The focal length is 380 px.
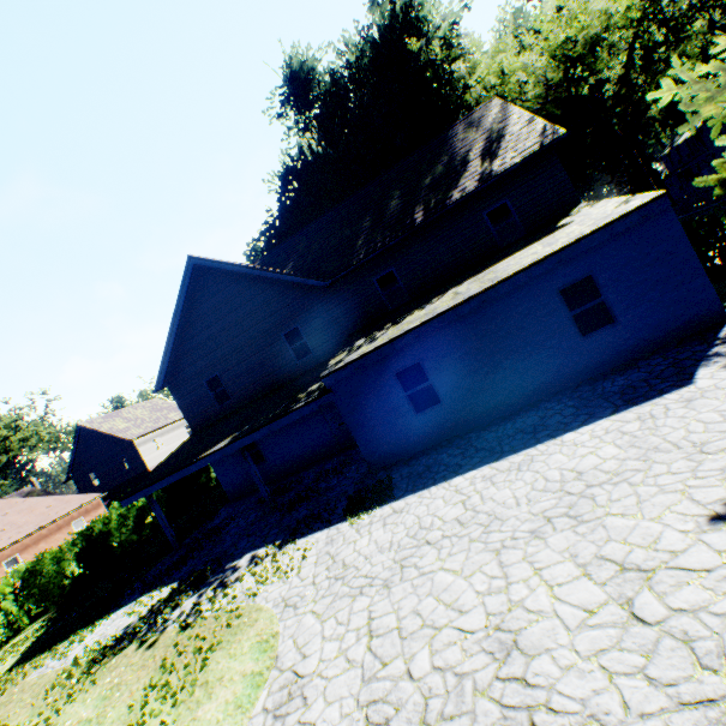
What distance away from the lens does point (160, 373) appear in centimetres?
1925

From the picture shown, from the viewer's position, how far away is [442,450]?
10877mm

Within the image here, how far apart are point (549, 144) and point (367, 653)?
15819 millimetres

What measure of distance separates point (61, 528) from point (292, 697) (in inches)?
1429

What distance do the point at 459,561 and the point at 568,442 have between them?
3.46m

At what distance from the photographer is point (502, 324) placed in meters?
10.7

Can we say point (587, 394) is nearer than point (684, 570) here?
No

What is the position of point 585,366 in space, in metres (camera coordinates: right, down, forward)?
(5.96, 0.09, 10.35)

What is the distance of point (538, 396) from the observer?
10.8 m

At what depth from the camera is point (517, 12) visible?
136 feet

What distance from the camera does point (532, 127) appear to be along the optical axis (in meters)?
15.0

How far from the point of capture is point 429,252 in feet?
51.3

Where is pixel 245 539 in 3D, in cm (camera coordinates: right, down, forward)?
(-381, 569, 1243)

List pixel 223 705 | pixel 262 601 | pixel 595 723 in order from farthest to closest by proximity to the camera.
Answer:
1. pixel 262 601
2. pixel 223 705
3. pixel 595 723

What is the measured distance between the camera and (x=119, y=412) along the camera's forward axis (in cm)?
4560

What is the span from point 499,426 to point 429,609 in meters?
6.02

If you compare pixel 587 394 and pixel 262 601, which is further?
pixel 587 394

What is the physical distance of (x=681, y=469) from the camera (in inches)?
210

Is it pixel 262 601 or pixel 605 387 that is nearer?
pixel 262 601

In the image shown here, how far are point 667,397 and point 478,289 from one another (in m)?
5.08

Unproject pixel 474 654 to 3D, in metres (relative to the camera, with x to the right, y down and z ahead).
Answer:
(1.23, 3.21, 4.26)

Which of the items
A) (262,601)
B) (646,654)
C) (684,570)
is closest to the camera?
(646,654)

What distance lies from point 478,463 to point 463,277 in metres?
7.34
